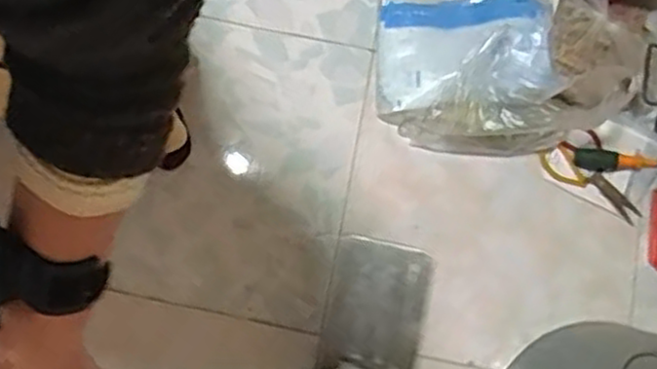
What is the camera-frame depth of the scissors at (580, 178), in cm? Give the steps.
Opposite edges: (581, 131), (631, 225)
Physical size across the view ≈ 18.1 cm
Size in the image = √((631 - 581)² + (225 - 131)²) = 106 px
Focal length ≈ 720 px
Depth = focal length × physical size / size in the image = 720 × 18.1 / 106 = 122.9 cm
